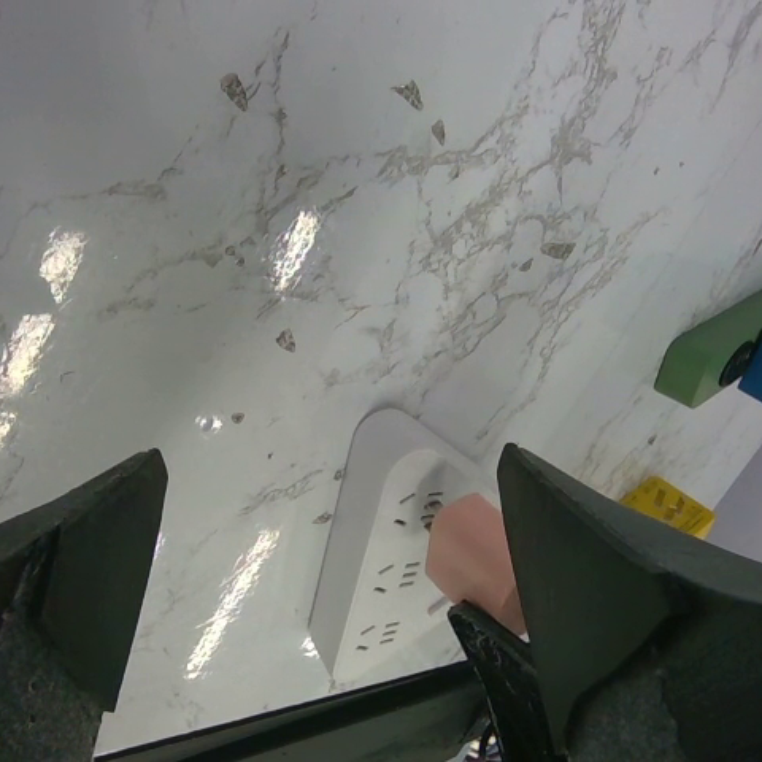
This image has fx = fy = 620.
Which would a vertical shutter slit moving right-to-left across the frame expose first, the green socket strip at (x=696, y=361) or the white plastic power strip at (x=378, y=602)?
The green socket strip
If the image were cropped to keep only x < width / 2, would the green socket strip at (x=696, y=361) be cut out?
Yes
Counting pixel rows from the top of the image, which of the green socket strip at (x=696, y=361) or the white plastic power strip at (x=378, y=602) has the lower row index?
The green socket strip
